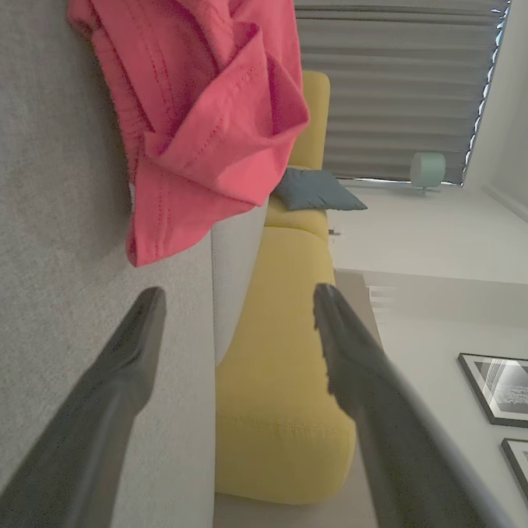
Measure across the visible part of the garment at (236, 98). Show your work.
True span ≈ 9.3 cm
Edges: (117, 115), (302, 90)
Apparent span = √((302 - 117)² + (115 - 90)²) = 187 px
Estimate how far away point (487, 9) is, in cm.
300.8
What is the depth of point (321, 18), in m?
3.19
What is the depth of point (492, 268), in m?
2.16
